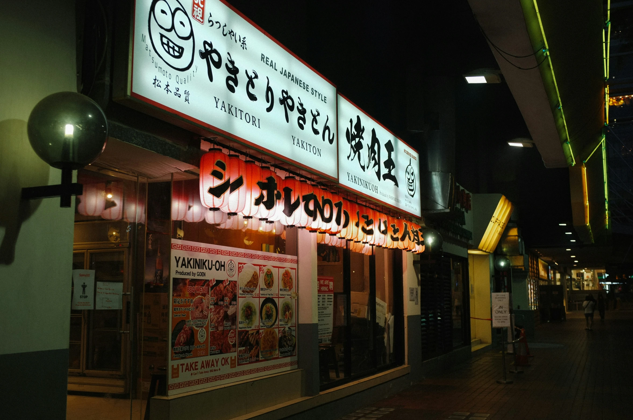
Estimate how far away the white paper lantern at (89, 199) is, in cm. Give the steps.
Endpoints: (91, 183), (91, 215)
True span ≈ 31.6 cm
Span in pixels = 215 - 183 = 32 px
Focal length ≈ 550 px
Distance from the camera = focal length × true span / span in pixels = 550 × 31.6 / 32 = 543.1 cm
